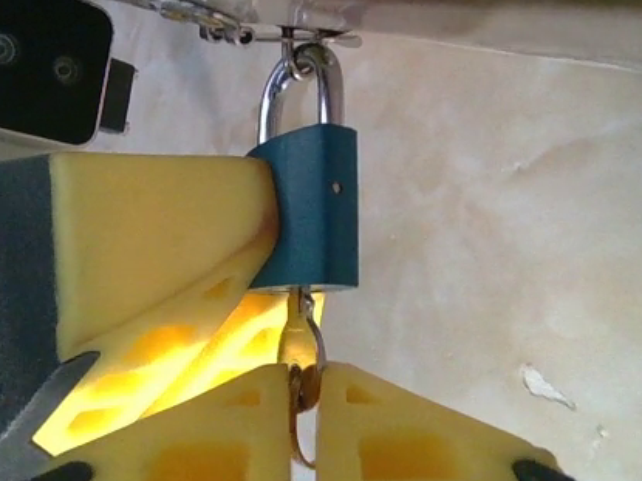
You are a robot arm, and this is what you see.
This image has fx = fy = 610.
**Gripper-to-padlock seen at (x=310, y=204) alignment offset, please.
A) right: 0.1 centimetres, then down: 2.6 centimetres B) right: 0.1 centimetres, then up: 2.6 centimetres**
B)

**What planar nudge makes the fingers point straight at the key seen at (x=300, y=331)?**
left: 0.0 centimetres, then up: 0.6 centimetres

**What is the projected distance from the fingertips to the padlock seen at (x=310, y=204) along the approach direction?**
1.4 centimetres

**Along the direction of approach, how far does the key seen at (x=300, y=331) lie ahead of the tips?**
0.8 centimetres

